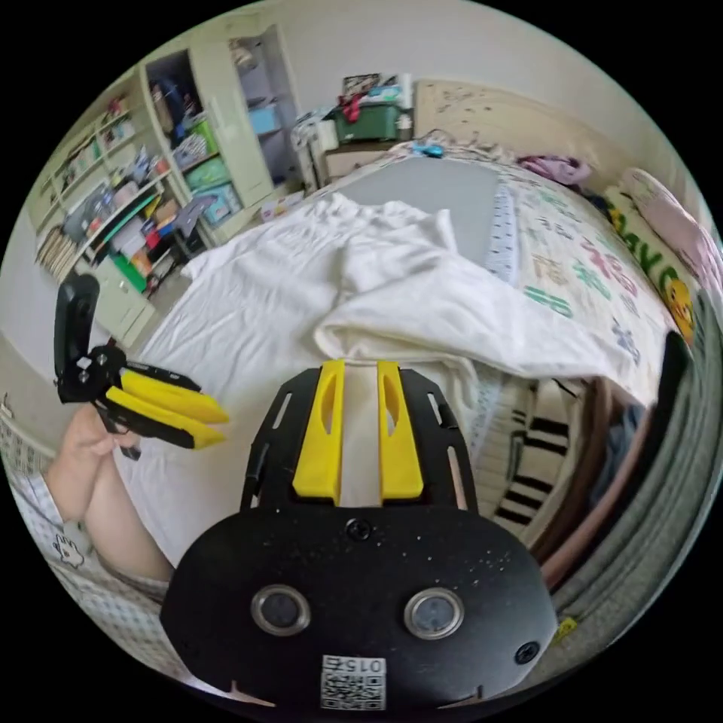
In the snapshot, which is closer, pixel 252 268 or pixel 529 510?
pixel 529 510

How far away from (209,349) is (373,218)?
1.573ft

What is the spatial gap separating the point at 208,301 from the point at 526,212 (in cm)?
104.2

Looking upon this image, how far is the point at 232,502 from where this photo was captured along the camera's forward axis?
0.653ft

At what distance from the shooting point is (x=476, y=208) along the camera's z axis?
0.514 m

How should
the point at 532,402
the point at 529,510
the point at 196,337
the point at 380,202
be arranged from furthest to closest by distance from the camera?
the point at 380,202
the point at 196,337
the point at 532,402
the point at 529,510

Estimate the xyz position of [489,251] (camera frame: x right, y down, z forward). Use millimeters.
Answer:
(290, -264, 396)

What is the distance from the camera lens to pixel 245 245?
47.8 cm

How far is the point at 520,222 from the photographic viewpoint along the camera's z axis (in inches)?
18.89

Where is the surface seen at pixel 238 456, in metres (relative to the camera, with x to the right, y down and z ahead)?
(-0.154, 0.111, 0.222)

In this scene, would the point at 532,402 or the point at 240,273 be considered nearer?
the point at 532,402

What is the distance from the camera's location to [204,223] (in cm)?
177.5

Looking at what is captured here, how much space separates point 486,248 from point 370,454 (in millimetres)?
493

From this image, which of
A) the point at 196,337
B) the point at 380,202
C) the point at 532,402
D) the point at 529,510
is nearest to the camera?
the point at 529,510

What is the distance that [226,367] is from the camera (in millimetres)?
279

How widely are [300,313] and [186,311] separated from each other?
326 millimetres

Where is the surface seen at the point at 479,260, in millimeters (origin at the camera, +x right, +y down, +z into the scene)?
(245, -224, 378)

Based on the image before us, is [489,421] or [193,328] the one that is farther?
[193,328]

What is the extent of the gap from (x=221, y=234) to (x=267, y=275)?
2.759m

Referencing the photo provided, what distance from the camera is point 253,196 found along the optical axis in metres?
2.149

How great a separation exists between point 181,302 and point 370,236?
0.493 m

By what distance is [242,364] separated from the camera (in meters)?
0.276

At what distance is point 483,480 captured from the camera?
213mm
